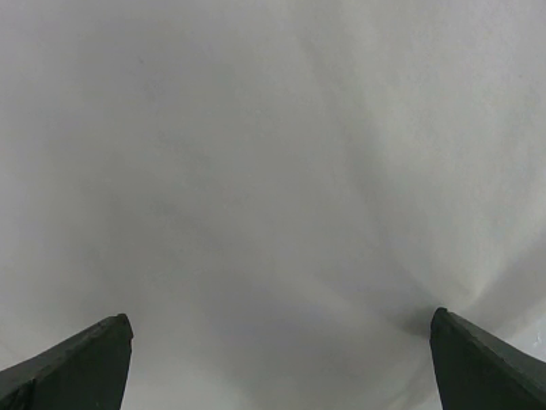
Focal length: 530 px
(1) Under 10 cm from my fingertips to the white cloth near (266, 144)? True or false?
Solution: True
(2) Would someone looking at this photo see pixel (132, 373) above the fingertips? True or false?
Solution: False
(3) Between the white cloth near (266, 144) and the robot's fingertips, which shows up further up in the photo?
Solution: The white cloth near (266, 144)
